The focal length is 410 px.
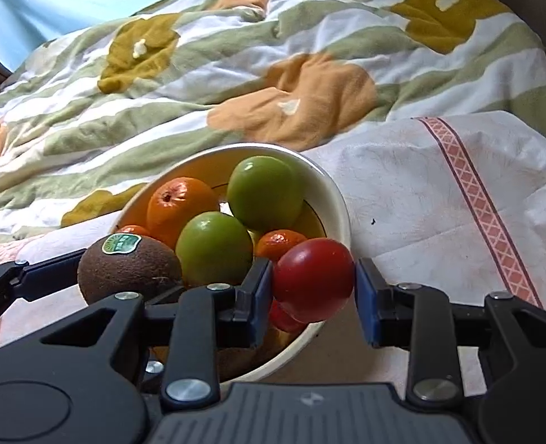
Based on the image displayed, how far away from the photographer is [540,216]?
24.2 cm

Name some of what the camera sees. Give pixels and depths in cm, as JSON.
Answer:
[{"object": "red tomato", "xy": [313, 279], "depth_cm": 13.1}]

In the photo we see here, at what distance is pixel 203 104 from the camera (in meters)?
0.784

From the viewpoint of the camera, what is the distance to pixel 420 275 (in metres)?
0.263

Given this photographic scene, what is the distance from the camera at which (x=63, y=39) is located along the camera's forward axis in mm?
1111

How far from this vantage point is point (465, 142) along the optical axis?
0.295m

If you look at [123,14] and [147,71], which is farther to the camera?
[123,14]

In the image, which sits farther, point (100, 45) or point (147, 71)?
point (100, 45)

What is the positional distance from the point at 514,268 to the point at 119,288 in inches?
9.21

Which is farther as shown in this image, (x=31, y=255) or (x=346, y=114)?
(x=346, y=114)

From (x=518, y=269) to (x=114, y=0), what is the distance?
154.8cm

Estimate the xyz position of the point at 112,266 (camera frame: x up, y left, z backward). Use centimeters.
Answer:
(-2.3, 7.9, -19.7)

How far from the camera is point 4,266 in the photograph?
0.628 ft

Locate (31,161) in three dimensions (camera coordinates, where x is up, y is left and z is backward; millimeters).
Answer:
(122, 559, -846)

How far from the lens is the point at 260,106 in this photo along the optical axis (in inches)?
27.19

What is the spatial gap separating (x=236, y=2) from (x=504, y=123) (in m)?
0.839

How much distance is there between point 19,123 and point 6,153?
0.329ft

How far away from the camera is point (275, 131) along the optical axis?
0.643 metres
